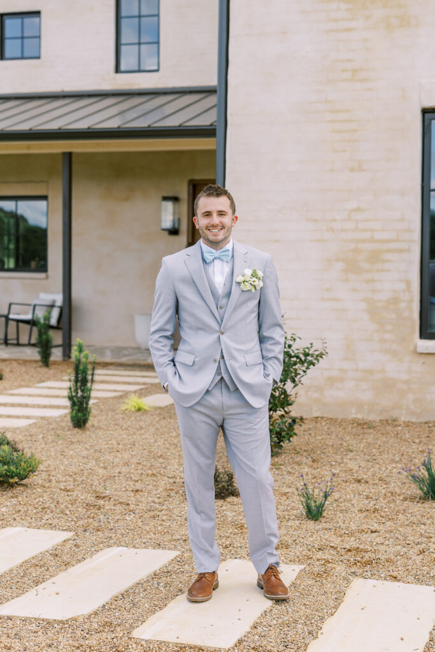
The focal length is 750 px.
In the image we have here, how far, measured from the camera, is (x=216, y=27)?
11.3m

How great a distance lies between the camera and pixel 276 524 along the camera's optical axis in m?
3.19

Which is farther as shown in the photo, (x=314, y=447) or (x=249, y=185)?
(x=249, y=185)

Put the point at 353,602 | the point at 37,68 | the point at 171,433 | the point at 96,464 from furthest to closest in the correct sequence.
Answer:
the point at 37,68 > the point at 171,433 > the point at 96,464 > the point at 353,602

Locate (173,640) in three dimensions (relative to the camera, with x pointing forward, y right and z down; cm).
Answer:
(275, -16, 115)

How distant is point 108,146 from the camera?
10734 millimetres

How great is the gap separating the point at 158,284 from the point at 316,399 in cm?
401

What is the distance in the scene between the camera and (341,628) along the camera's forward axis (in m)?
2.84

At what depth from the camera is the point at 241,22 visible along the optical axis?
6930 mm

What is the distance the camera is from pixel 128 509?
444 centimetres

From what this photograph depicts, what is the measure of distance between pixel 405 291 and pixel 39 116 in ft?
21.1

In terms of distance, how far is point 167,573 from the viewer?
11.4 feet

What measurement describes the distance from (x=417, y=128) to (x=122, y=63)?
6615 mm

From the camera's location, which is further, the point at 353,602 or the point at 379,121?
the point at 379,121

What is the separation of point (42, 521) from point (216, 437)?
5.11 ft

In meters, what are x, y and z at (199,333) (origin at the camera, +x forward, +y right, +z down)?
(3.12, -0.07, 0.03)

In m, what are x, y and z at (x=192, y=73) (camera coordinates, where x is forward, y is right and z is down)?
(11.41, -0.38, -3.82)

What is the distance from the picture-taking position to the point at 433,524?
406cm

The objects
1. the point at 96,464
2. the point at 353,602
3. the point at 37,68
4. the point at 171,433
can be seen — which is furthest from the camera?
the point at 37,68

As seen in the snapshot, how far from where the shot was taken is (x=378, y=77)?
6.64m

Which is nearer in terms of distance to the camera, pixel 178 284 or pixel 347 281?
pixel 178 284

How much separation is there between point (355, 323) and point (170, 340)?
3.81m

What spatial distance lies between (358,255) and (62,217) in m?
5.76
